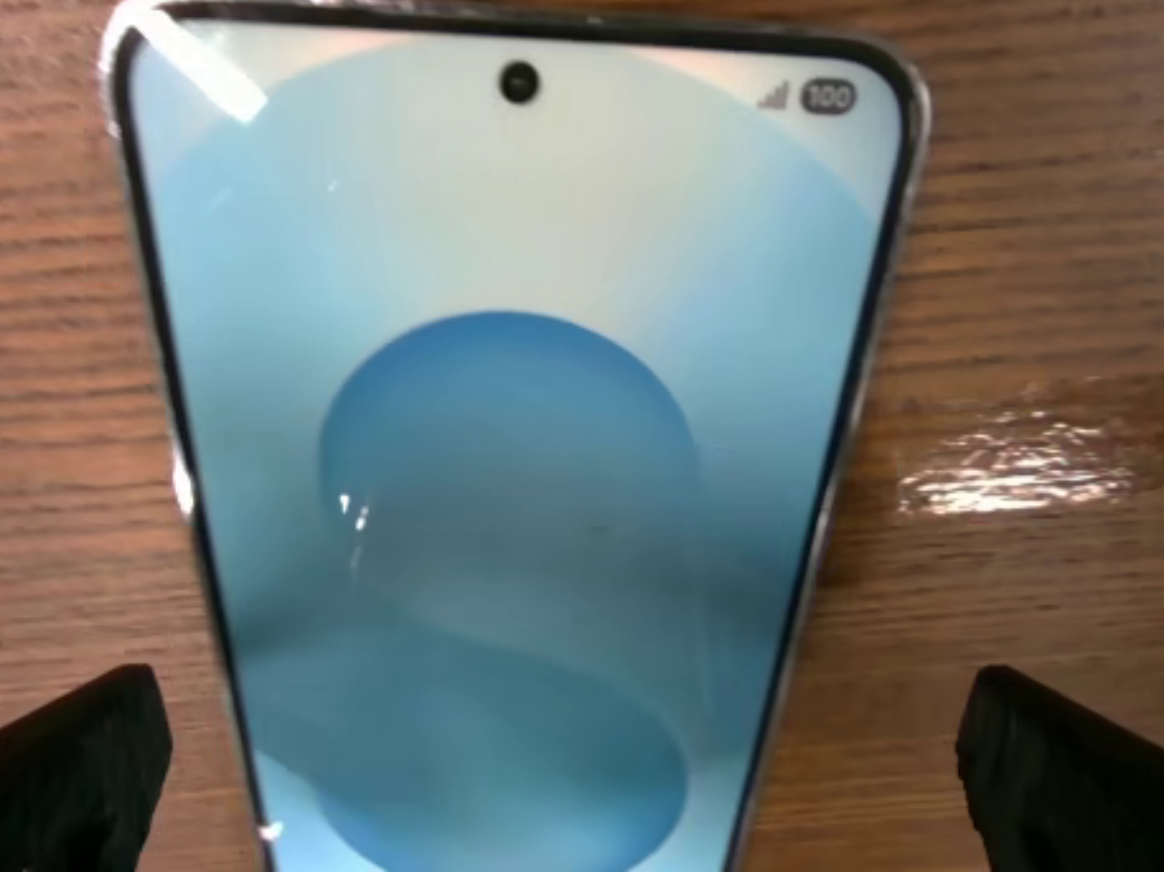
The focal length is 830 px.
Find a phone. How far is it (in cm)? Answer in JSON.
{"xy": [517, 227], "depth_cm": 8.2}
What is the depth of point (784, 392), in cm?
9.2
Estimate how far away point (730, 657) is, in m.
0.111
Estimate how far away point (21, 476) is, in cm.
9.7
